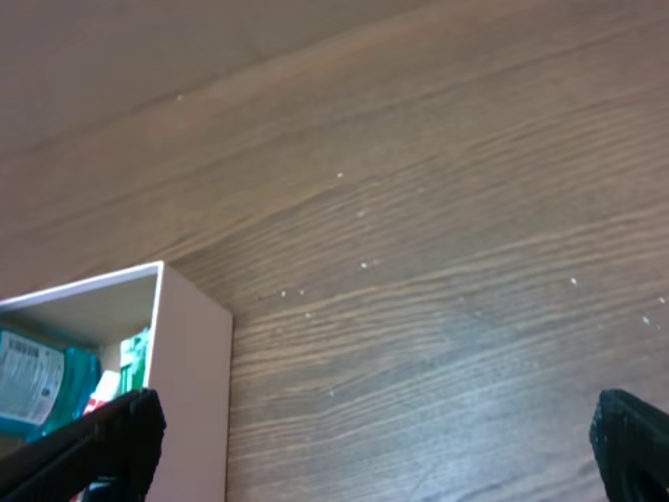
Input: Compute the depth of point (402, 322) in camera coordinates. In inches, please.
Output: 14.1
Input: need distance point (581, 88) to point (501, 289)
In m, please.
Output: 0.228
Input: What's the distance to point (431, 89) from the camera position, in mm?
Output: 481
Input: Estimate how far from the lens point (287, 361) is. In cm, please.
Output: 37.5
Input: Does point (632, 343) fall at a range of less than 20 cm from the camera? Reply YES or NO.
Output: NO.
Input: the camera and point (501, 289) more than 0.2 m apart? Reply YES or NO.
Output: YES.
